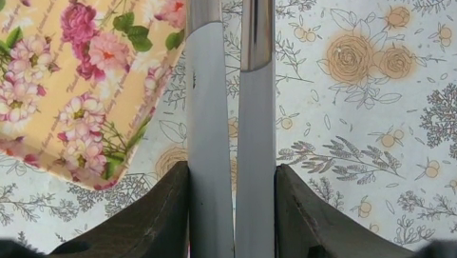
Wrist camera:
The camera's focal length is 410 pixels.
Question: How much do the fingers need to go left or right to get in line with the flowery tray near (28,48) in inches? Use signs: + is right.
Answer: -6.6

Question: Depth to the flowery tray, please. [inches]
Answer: 13.0

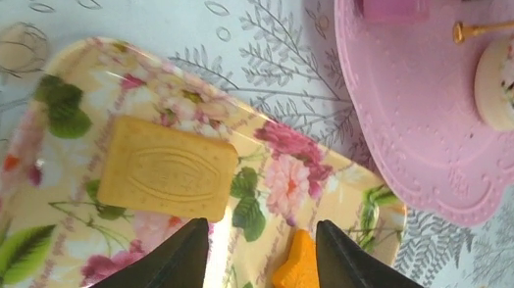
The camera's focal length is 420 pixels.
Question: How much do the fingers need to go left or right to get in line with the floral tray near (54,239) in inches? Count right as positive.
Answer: -3.1

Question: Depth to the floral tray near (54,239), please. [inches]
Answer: 6.3

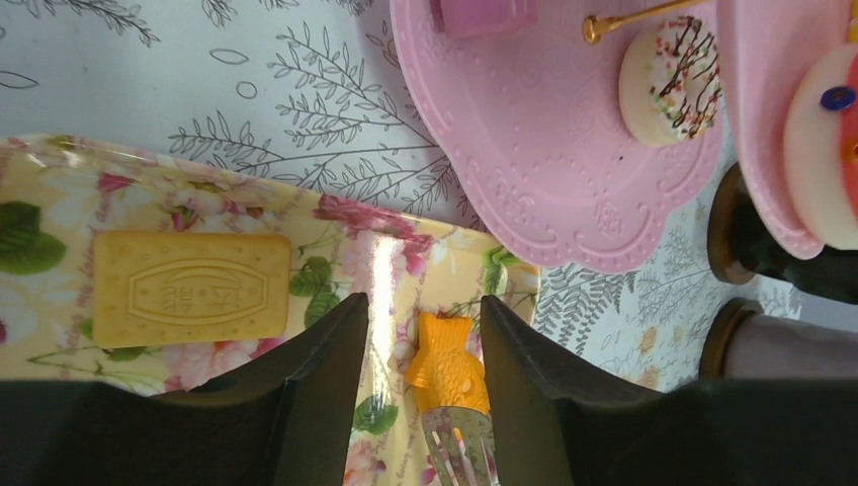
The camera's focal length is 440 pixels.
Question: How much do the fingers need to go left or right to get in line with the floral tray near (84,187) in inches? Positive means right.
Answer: -3.9

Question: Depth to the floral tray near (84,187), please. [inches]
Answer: 4.9

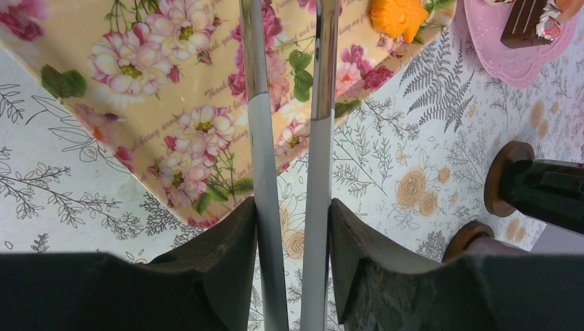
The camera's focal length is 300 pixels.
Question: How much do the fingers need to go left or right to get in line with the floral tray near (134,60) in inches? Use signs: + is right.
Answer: -3.5

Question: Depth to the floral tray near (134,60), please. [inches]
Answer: 6.5

